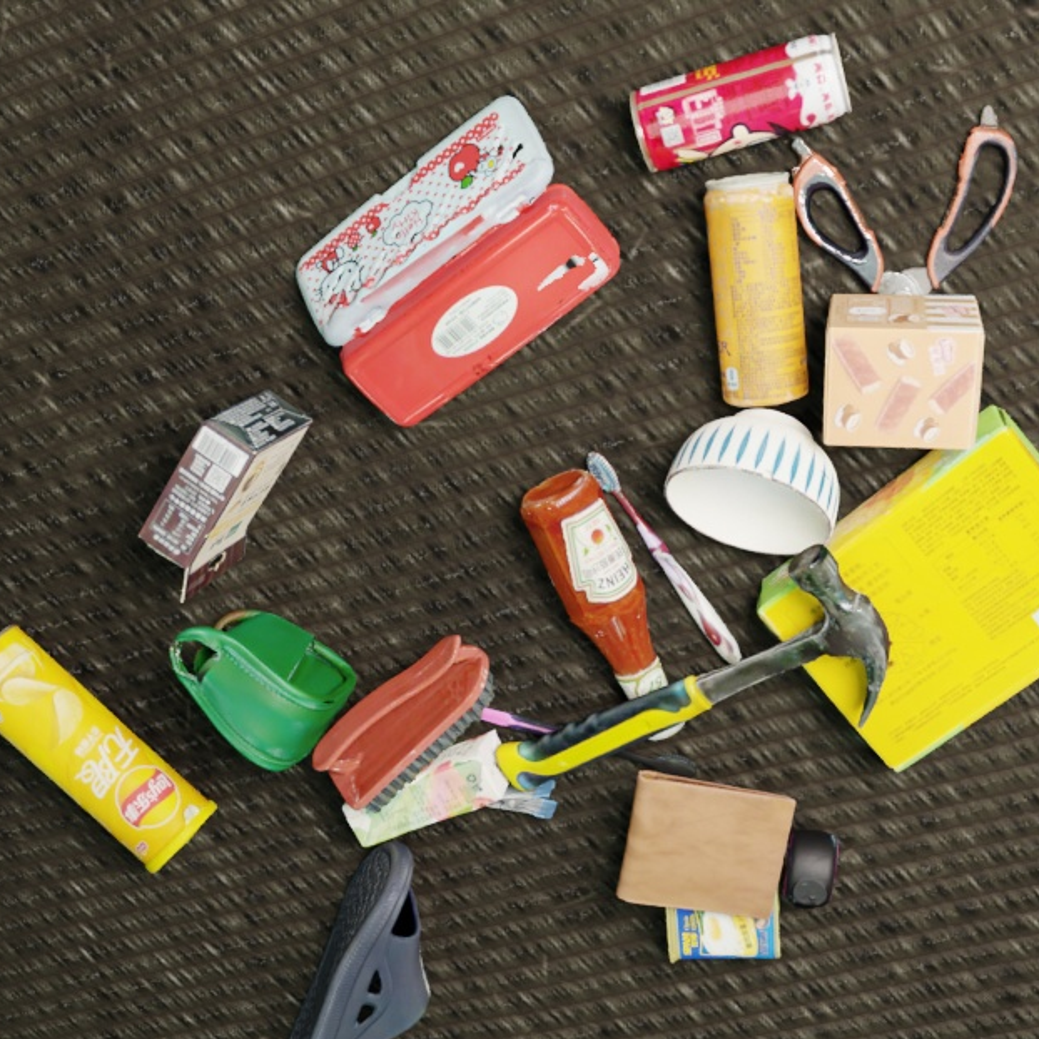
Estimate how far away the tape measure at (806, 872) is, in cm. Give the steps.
Edges: (810, 828), (810, 908)
Physical size parallel to the image plane ~ 5.9 cm
Size in pixels = 908 - 828 = 80 px
Focal length ~ 1530 px
Distance = focal length * physical size / size in pixels = 1530 * 5.9 / 80 = 112.8 cm
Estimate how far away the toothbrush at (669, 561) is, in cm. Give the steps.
Edges: (587, 453), (738, 661)
Physical size parallel to the image plane ~ 18.4 cm
Size in pixels = sqrt((738 - 587)**2 + (661 - 453)**2) = 257 px
Distance = focal length * physical size / size in pixels = 1530 * 18.4 / 257 = 109.5 cm
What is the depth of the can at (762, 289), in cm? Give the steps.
Edges: (746, 174), (768, 407)
Physical size parallel to the image plane ~ 15.3 cm
Size in pixels = sqrt((768 - 746)**2 + (407 - 174)**2) = 234 px
Distance = focal length * physical size / size in pixels = 1530 * 15.3 / 234 = 100.0 cm
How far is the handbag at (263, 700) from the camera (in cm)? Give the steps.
Edges: (182, 630), (322, 736)
Physical size parallel to the image plane ~ 12.8 cm
Size in pixels = sqrt((322 - 182)**2 + (736 - 630)**2) = 176 px
Distance = focal length * physical size / size in pixels = 1530 * 12.8 / 176 = 111.3 cm
